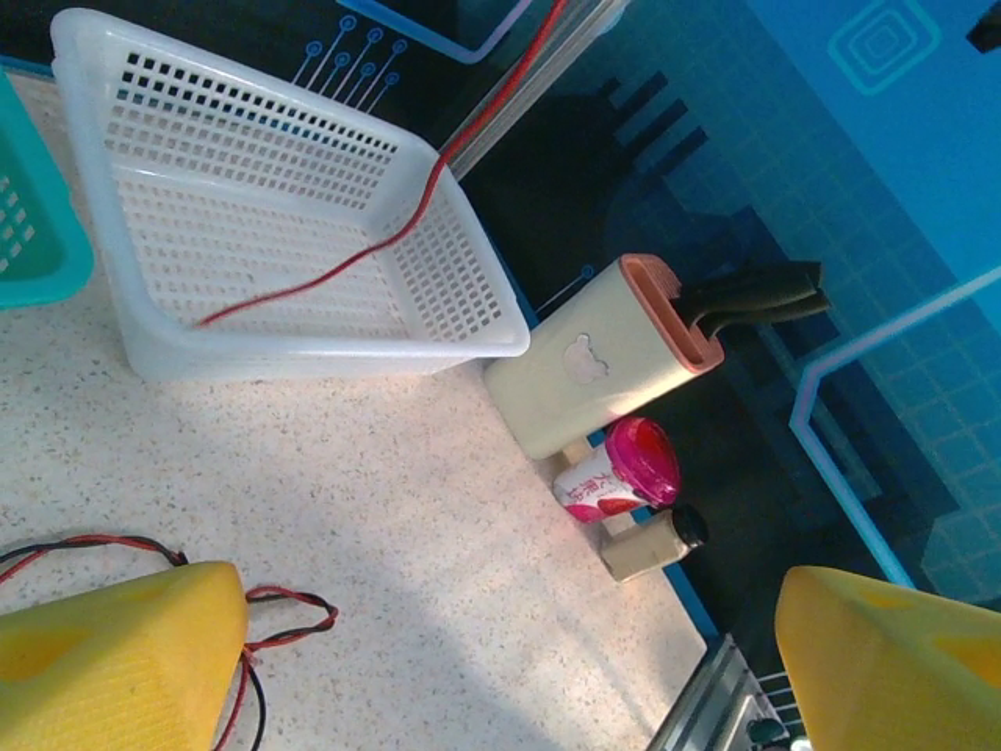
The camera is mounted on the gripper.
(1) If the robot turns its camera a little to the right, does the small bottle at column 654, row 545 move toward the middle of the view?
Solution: yes
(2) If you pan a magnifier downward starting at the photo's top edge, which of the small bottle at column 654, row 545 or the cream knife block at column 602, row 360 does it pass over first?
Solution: the cream knife block
